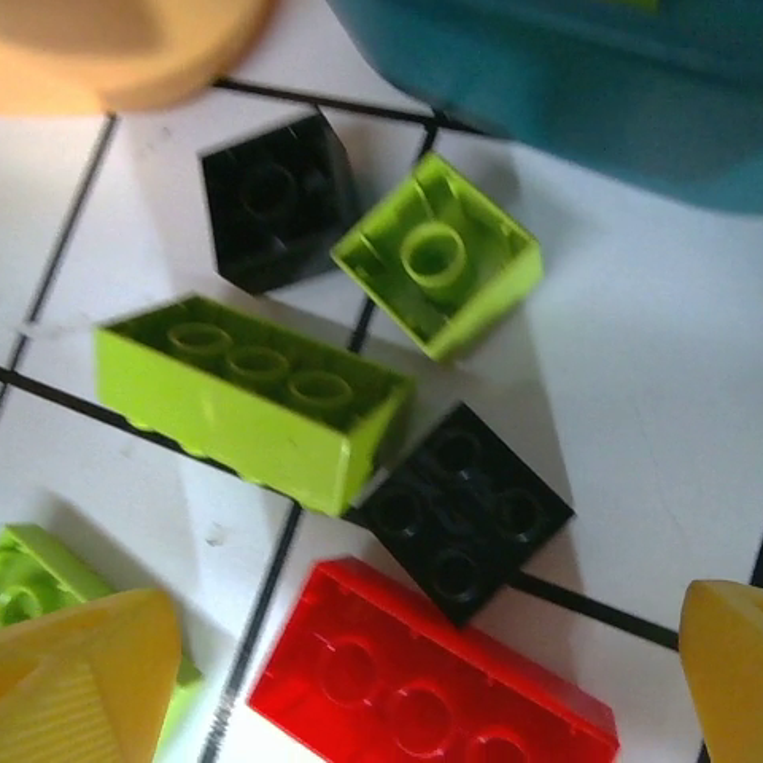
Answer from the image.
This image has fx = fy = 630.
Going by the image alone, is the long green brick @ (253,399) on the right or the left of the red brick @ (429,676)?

Left.

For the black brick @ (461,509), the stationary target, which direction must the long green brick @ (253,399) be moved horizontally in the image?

Right.

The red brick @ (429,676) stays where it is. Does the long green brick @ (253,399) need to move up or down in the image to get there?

Down.

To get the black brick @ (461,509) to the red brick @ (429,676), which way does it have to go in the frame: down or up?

Down.

